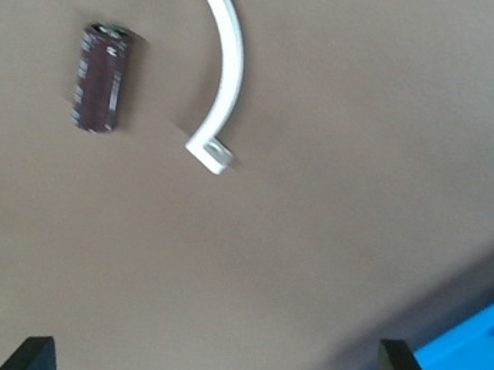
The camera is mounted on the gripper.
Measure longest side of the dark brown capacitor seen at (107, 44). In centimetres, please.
The overall length of the dark brown capacitor seen at (107, 44) works out to 7 cm.
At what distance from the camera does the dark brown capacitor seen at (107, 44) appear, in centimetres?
From where the picture was taken, the dark brown capacitor seen at (107, 44) is about 32 cm away.
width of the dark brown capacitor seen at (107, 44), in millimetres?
A grasp on the dark brown capacitor seen at (107, 44) requires a jaw opening of about 26 mm.
